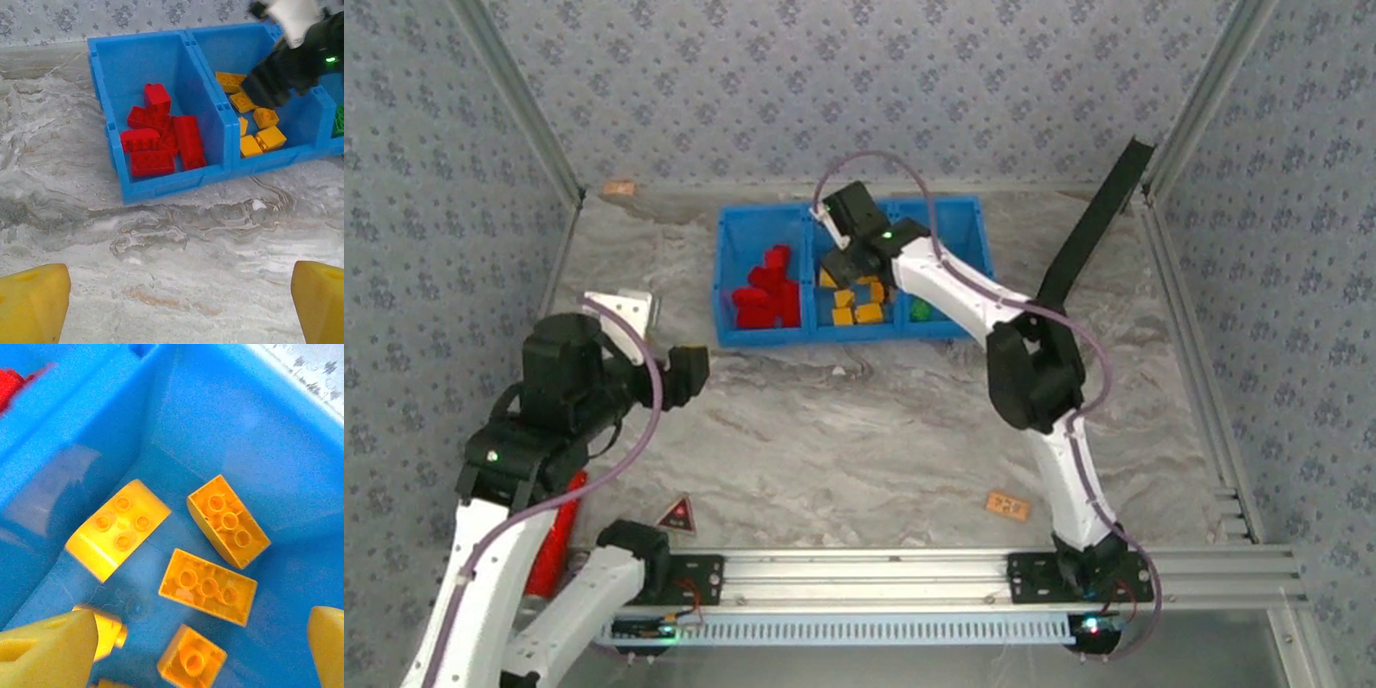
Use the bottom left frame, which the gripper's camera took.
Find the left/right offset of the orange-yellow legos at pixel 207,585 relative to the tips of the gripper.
Best guess: 5 mm right.
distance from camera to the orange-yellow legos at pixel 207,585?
Somewhere near 195 mm.
